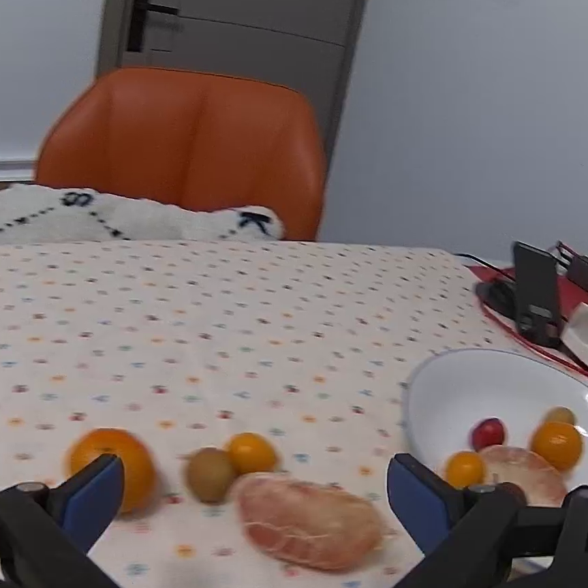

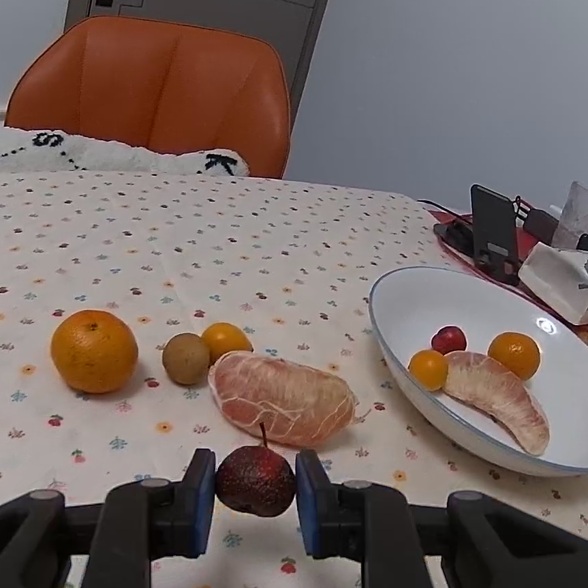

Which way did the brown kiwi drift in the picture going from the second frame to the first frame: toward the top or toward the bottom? toward the bottom
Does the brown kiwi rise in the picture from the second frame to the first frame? no
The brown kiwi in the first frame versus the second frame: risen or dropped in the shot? dropped
